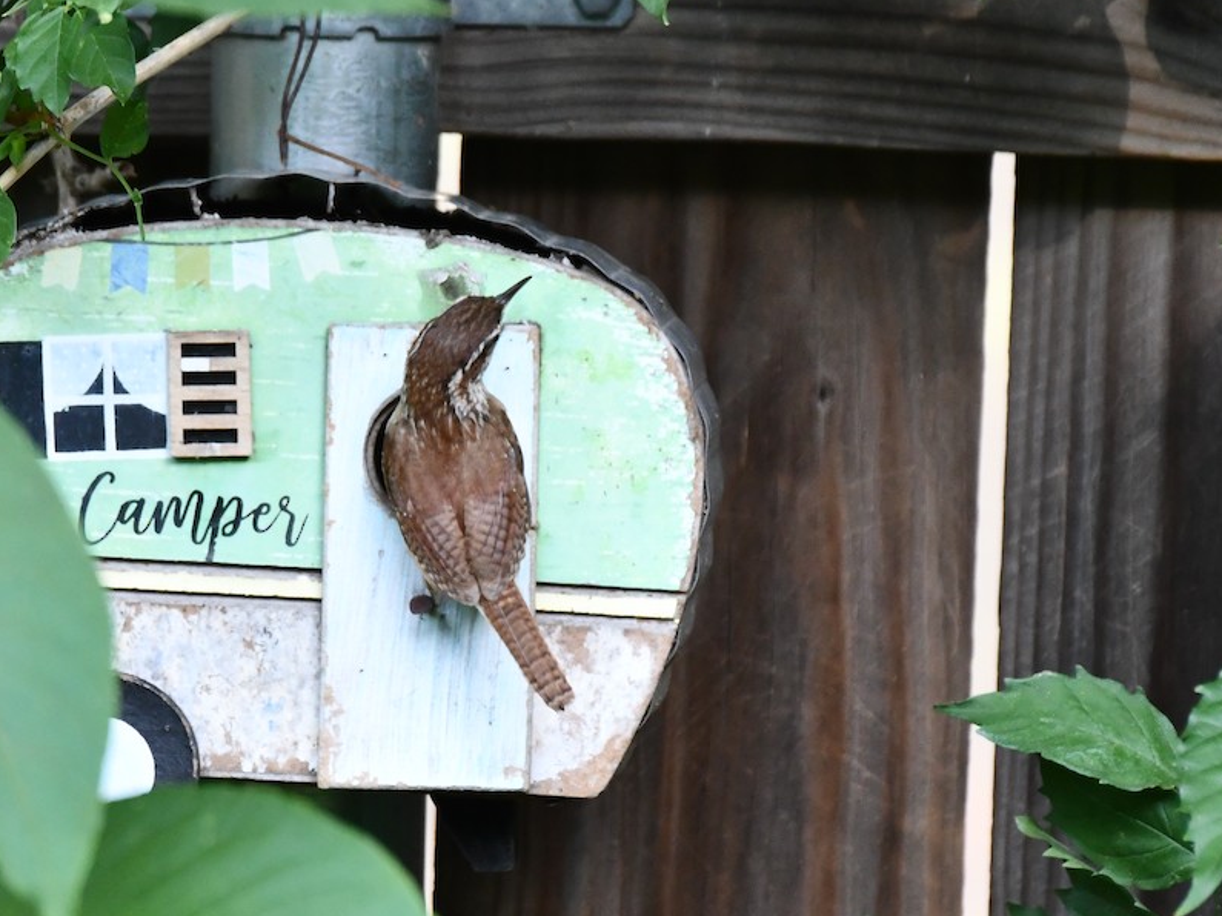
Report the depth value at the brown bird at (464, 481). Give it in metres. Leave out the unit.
0.868

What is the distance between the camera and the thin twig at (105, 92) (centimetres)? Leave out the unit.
90.0

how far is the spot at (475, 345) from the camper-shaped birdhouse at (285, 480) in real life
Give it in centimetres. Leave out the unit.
8.0

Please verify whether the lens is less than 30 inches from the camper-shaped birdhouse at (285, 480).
Nope

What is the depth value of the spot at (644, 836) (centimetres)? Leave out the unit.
103.2

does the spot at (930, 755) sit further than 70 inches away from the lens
Nope

